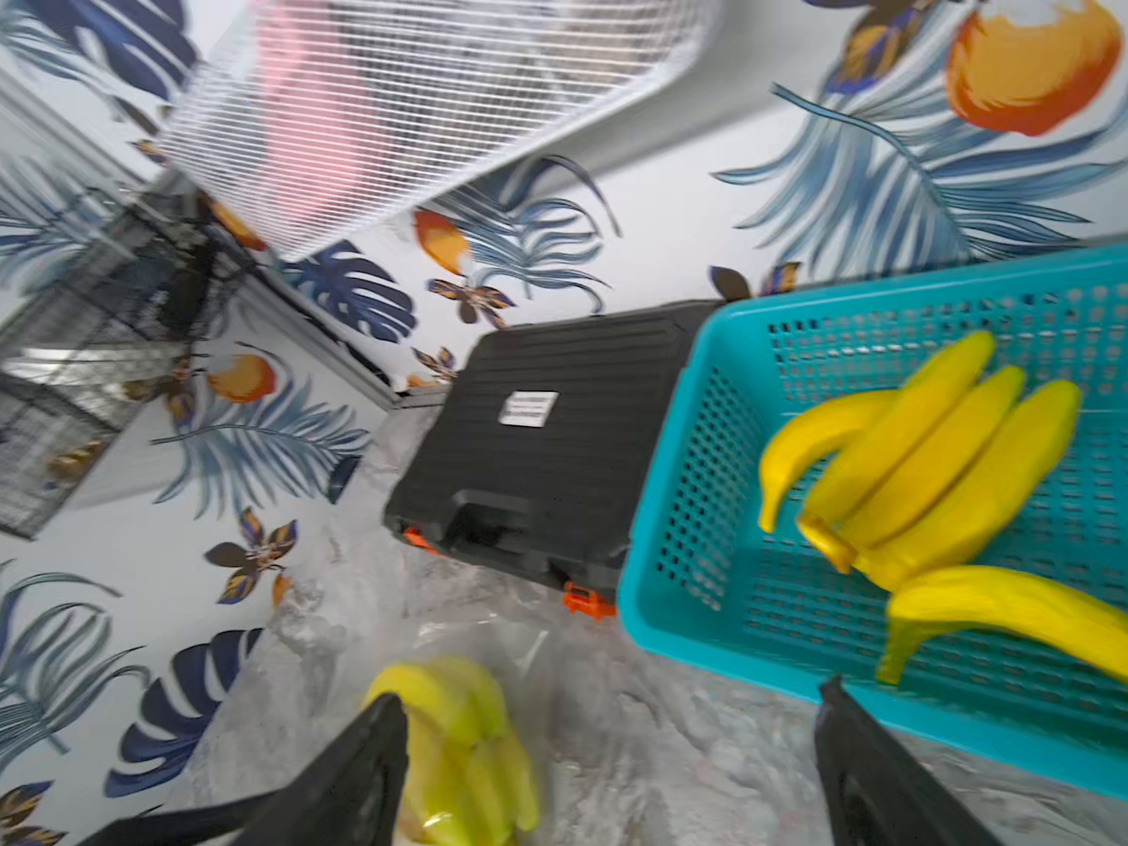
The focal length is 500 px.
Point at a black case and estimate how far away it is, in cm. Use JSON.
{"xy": [519, 499], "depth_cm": 46.5}
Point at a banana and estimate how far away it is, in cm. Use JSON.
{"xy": [980, 506], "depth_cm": 29.3}
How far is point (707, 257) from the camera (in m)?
0.458
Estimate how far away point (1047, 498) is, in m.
0.323
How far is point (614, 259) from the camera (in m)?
0.499
